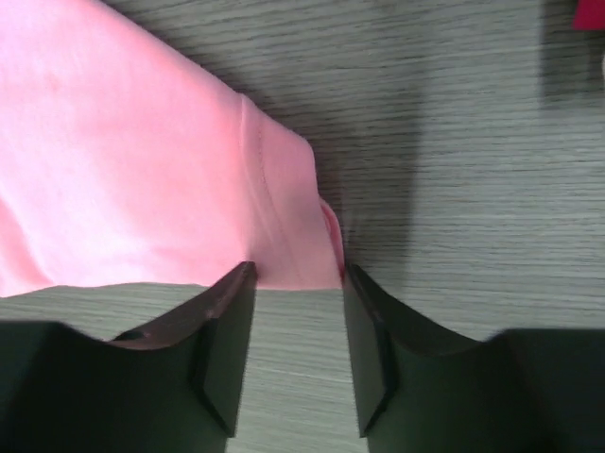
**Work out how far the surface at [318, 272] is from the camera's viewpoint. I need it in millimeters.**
146 millimeters.

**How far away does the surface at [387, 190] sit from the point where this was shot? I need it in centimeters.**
Somewhere near 13.3 centimeters.

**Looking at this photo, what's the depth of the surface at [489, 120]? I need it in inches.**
Looks like 4.5 inches.

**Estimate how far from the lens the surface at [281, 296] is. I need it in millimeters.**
166 millimeters or so.

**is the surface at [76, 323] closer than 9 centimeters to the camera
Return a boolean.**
false

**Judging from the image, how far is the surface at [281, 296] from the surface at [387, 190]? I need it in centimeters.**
The distance is about 6.8 centimeters.

